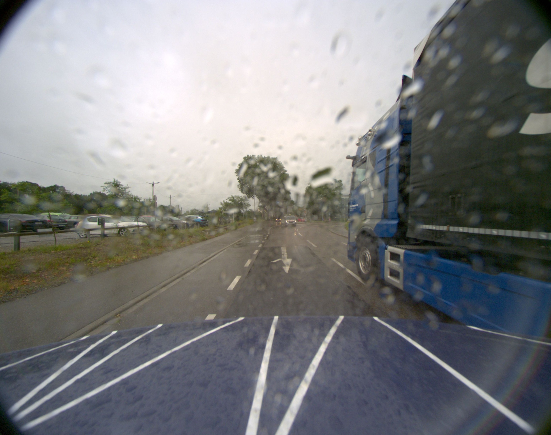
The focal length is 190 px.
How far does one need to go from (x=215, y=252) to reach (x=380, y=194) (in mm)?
7574

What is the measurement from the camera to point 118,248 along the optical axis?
292 inches

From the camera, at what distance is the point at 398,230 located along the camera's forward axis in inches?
126

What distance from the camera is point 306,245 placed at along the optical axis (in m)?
10.3

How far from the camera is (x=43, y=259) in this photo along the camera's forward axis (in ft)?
16.7

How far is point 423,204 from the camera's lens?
106 inches

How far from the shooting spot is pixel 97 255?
256 inches

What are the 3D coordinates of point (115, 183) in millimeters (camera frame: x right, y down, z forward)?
(-7641, -1719, 9199)

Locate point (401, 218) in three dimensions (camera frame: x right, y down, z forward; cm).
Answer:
(209, -1, 325)

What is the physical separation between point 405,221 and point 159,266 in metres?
7.06

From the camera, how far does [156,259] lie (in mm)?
7448

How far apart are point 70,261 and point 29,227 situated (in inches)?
644

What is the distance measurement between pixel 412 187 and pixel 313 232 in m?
15.6

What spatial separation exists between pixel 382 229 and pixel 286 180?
205 ft

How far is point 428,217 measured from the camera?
2.61 metres

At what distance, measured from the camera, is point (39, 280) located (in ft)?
15.1

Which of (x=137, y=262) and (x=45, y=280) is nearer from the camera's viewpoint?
(x=45, y=280)

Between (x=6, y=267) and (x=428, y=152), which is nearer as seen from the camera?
(x=428, y=152)

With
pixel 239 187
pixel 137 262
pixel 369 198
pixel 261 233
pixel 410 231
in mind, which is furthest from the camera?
pixel 239 187

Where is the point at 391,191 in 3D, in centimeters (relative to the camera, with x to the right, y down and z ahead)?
(206, -50, 348)

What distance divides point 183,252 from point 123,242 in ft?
7.94

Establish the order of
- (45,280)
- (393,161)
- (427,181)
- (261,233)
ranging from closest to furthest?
1. (427,181)
2. (393,161)
3. (45,280)
4. (261,233)

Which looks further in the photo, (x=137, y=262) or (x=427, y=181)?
(x=137, y=262)
